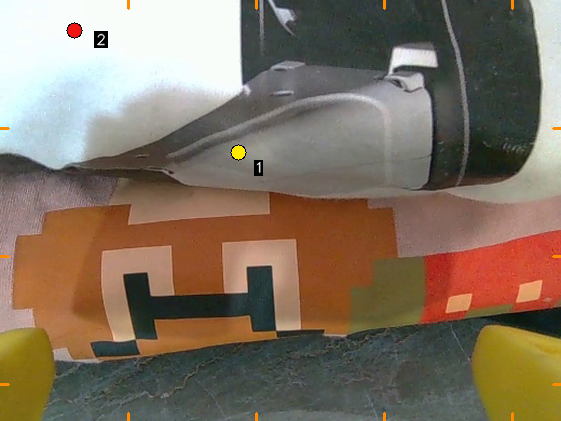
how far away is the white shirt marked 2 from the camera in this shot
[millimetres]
89 mm
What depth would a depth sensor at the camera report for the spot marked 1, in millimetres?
95 mm
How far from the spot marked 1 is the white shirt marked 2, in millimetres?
45 mm
